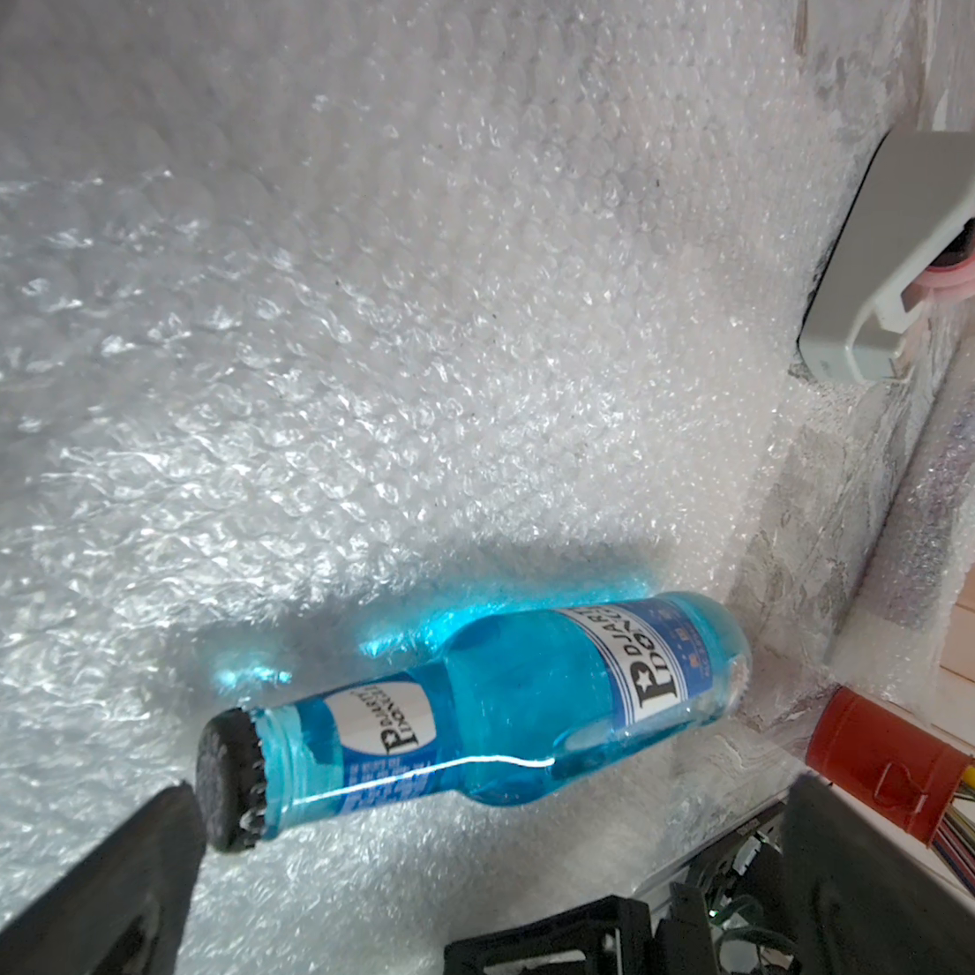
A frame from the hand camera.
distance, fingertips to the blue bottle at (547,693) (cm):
7.8
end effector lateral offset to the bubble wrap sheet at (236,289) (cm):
5.4 to the left
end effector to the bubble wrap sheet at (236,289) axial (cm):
6.7
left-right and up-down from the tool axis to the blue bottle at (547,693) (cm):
1.7 to the right and 4.3 down
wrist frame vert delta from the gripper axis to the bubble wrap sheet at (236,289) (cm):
6.3 up
